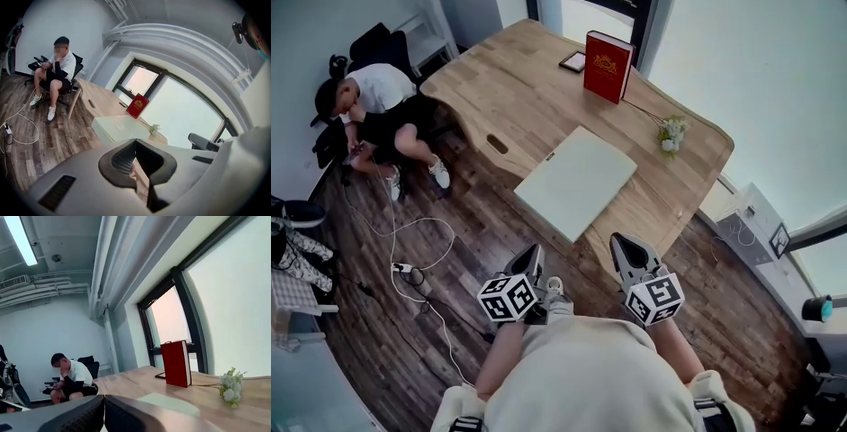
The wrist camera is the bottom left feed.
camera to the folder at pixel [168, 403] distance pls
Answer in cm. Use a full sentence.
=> The camera is separated from the folder at pixel [168, 403] by 33.4 cm.
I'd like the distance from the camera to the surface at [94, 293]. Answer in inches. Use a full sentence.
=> The surface at [94, 293] lies at roughly 62.9 in from the camera.
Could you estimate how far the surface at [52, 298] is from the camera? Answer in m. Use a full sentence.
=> The surface at [52, 298] lies at roughly 2.288 m from the camera.
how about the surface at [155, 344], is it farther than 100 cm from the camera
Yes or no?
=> Yes
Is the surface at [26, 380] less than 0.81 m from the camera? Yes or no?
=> No
